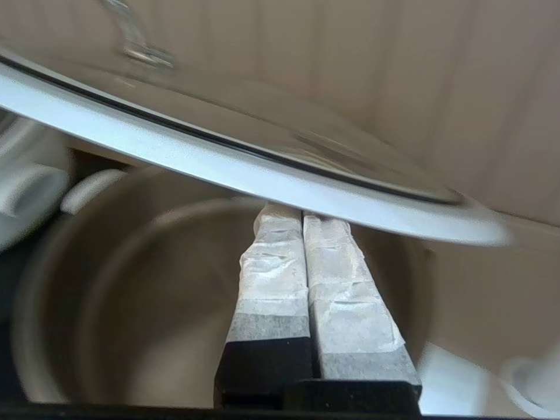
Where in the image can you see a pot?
(x=86, y=280)

